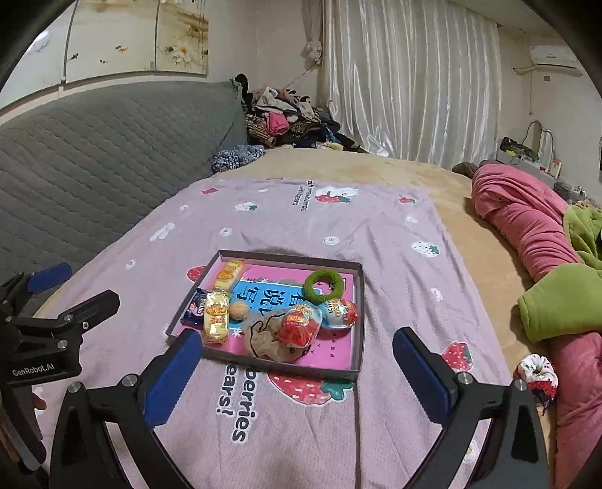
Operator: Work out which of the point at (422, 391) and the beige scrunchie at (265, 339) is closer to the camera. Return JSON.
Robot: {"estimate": "point at (422, 391)"}
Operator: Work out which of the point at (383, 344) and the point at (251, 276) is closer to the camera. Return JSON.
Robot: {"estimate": "point at (383, 344)"}
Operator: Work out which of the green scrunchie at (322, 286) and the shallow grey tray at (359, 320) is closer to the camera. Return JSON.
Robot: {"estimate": "shallow grey tray"}
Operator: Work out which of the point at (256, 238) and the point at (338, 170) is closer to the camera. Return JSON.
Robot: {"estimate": "point at (256, 238)"}
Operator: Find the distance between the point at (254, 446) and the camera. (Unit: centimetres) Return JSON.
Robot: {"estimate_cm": 20.9}
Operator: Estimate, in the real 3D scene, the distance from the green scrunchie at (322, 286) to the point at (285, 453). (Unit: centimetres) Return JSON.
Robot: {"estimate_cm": 29.8}
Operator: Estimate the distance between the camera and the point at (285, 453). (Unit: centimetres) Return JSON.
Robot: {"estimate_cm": 20.2}
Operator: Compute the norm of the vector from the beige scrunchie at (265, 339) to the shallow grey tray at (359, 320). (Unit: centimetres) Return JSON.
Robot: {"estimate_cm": 16.0}
